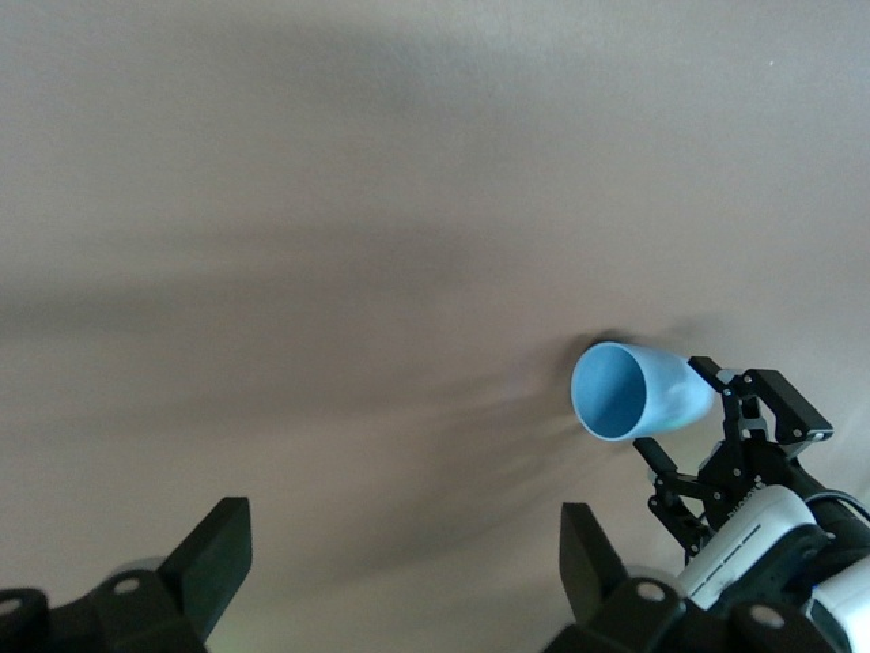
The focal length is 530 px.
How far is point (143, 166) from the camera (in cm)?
25.1
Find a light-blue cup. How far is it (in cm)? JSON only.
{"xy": [632, 391], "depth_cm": 46.1}
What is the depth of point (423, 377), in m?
0.387
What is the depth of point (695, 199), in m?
0.421
